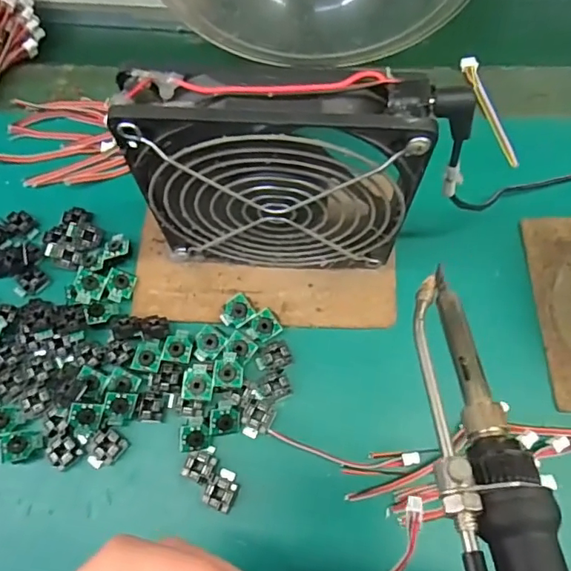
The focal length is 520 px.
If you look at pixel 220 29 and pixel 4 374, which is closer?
pixel 4 374

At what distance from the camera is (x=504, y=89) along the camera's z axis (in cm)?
33.8

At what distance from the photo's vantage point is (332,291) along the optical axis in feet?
0.937

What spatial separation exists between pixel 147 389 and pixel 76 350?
45 millimetres

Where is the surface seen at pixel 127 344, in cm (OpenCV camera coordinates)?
(-8.3, 3.1, 27.1)

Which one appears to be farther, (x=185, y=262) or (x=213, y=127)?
(x=185, y=262)

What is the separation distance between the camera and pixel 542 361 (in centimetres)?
27.2

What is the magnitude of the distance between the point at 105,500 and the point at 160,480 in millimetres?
27

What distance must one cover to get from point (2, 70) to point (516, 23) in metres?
0.357

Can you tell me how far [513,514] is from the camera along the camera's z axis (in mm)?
135

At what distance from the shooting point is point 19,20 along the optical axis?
343 millimetres

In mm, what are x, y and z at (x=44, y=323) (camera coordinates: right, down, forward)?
(-123, 19, 263)

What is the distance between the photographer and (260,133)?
0.609 feet

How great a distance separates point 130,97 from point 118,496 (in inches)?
7.23

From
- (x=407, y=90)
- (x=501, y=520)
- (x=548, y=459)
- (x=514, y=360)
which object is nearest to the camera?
(x=501, y=520)

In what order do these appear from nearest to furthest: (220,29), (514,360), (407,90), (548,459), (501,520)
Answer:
(501,520) → (407,90) → (548,459) → (514,360) → (220,29)

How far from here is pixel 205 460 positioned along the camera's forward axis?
249mm

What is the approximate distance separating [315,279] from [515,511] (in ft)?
0.561

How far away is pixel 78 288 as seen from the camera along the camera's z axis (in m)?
0.272

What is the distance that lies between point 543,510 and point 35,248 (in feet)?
0.907

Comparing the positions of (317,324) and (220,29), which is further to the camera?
(220,29)

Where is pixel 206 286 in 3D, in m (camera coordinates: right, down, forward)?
(-0.044, 0.001, 0.289)

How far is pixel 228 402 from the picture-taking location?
0.255 metres
